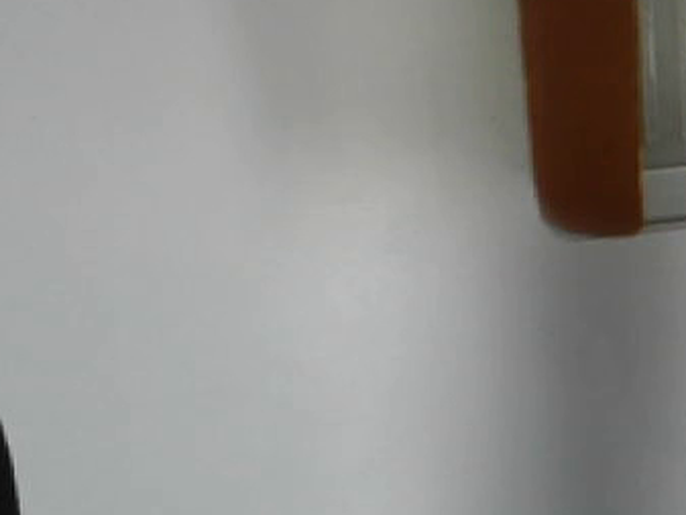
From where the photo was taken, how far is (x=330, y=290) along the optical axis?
1.033 feet

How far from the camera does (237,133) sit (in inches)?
12.07

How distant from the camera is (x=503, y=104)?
0.297 metres

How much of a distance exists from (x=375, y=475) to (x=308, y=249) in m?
0.077

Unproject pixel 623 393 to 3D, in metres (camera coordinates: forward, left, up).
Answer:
(0.313, -0.089, -0.043)

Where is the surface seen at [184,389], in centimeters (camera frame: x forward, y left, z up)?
(32.7, 5.0, -4.2)

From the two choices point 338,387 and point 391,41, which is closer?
point 391,41

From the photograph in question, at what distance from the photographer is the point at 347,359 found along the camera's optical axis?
31.9 cm

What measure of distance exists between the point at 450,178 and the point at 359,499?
109 mm

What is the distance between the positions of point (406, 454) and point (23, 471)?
0.405 ft

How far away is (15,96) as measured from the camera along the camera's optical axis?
310mm

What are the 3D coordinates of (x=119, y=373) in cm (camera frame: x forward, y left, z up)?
(32.7, 7.1, -3.7)

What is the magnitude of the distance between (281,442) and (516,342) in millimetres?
82

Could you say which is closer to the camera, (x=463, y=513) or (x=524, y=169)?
(x=524, y=169)

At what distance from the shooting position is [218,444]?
0.330m

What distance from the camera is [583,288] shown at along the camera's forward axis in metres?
0.307

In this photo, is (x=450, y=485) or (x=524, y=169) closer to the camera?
(x=524, y=169)

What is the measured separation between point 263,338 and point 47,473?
0.084 meters

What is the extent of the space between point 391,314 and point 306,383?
3.6 centimetres

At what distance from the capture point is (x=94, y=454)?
1.098 ft

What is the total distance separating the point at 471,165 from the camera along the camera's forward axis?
302mm
